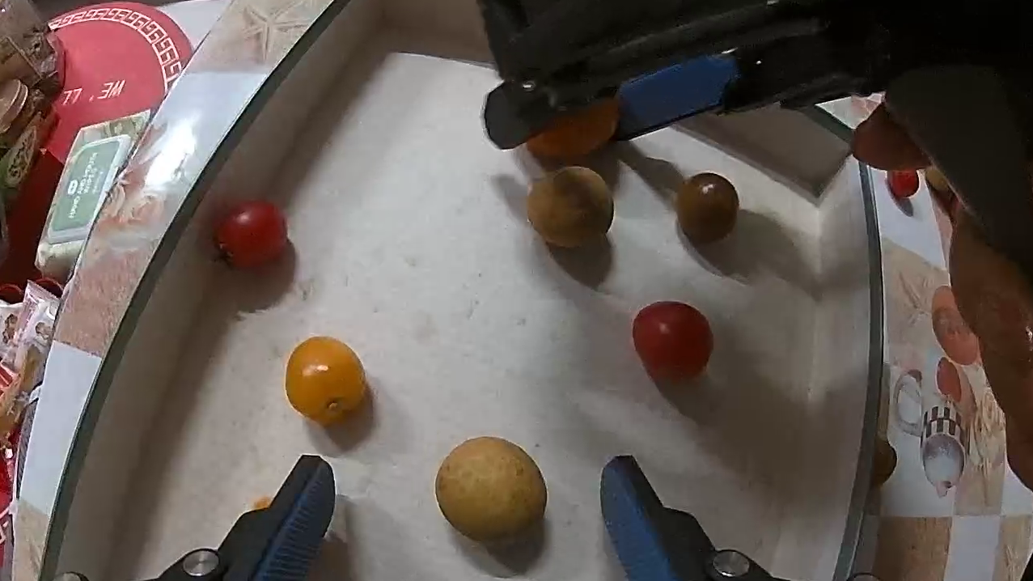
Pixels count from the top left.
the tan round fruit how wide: 2.5 centimeters
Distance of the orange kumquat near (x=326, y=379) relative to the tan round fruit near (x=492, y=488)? 4.9 centimeters
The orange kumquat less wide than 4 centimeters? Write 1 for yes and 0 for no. 1
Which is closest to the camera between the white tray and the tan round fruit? the tan round fruit
